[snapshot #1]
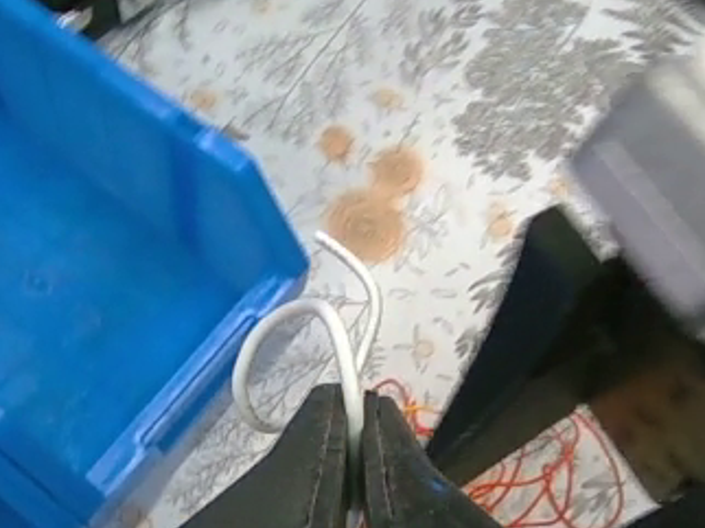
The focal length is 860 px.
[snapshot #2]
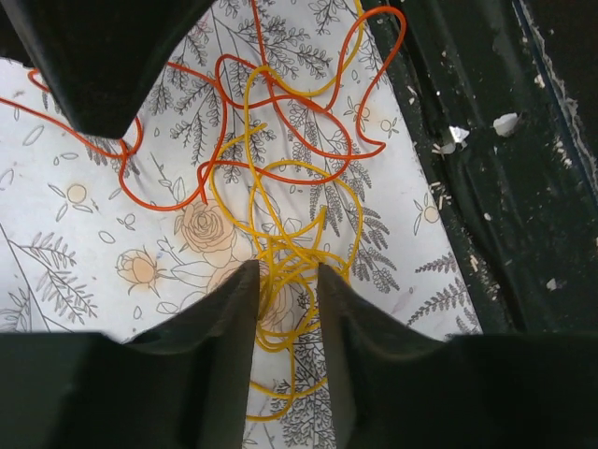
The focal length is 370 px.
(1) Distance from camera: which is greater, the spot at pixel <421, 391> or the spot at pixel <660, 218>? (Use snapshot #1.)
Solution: The spot at pixel <421, 391> is further away.
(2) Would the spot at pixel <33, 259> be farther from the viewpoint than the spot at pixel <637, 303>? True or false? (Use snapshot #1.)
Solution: true
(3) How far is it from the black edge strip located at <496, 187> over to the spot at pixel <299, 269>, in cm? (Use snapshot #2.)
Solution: The distance is about 11.7cm.
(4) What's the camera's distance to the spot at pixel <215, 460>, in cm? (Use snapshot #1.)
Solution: Maybe 41.5cm.
